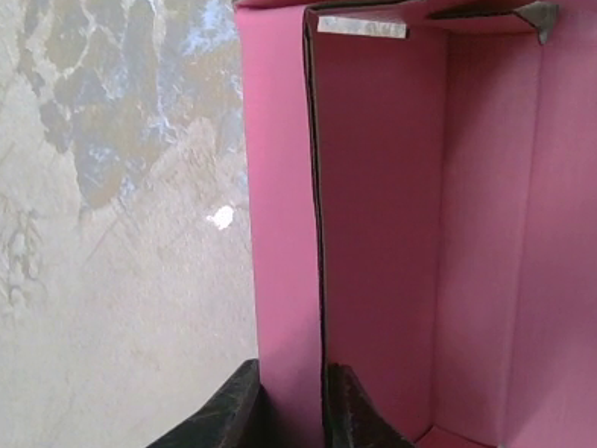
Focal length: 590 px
- How far off is point (485, 322) from whoever took this picture? Measure in mm. No need to be exact. Number only.
= 168
- How much distance separates the camera from point (568, 252)? Measure in mm. No need to be exact. Number only.
= 153
- Tell me the distance from the camera to point (574, 20). Measure in mm. No need to be exact. Number only.
= 142
